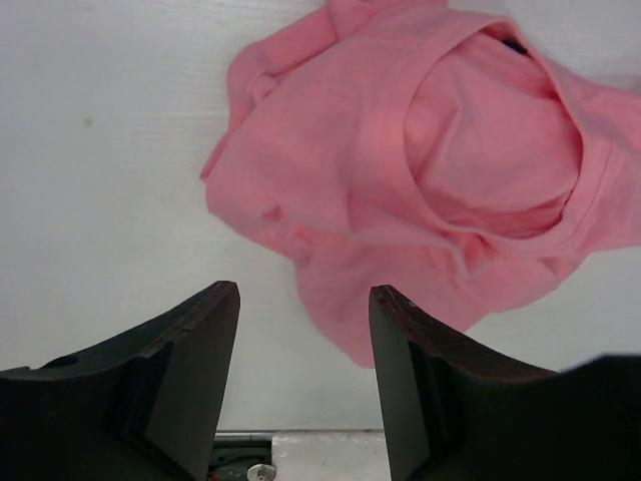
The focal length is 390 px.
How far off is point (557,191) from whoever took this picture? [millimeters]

267 mm

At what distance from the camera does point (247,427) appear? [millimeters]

383 mm

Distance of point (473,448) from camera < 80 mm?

Yep

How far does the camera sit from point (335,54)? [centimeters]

22.4 cm

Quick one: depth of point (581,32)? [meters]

0.258 m

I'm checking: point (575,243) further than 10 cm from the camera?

Yep

